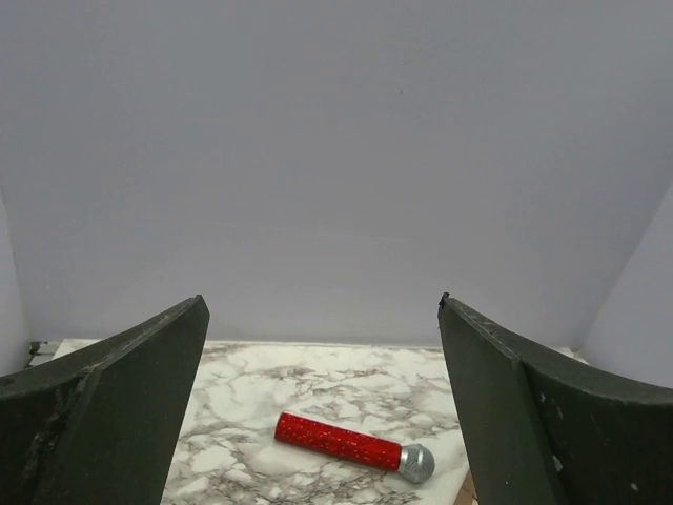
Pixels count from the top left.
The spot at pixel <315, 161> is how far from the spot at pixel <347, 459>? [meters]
approximately 0.460 meters
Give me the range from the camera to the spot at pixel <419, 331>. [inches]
approximately 35.0 inches
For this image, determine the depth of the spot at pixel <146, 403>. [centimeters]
approximately 10.5 centimeters
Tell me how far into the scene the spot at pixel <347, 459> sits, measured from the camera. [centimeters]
approximately 59.9 centimeters
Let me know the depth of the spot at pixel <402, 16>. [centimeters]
approximately 60.0 centimeters
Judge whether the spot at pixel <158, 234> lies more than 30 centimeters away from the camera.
yes
